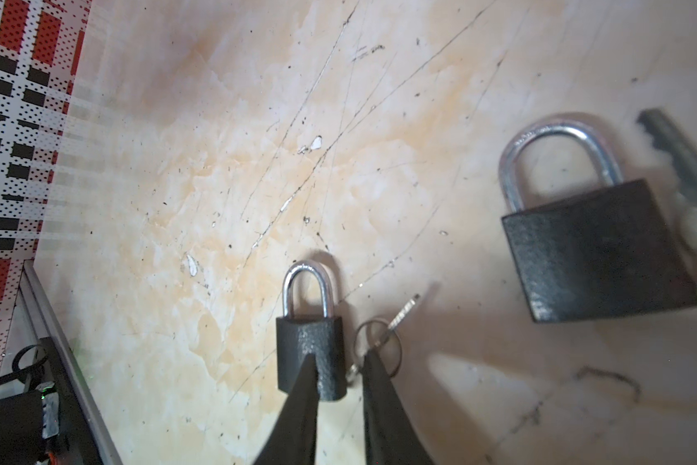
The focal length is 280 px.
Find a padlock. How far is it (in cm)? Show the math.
Position in the image: (597, 262)
Edge pixels: (553, 118), (619, 316)
Apparent size = sqrt((619 - 553)^2 + (316 - 118)^2) = 209 px
Real size ≈ 5.3 cm
Depth = focal length * real size / apparent size = 280 * 5.3 / 209 = 7.1 cm
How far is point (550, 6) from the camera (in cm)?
8.9
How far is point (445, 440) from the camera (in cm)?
9.2
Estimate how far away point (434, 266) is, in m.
0.10
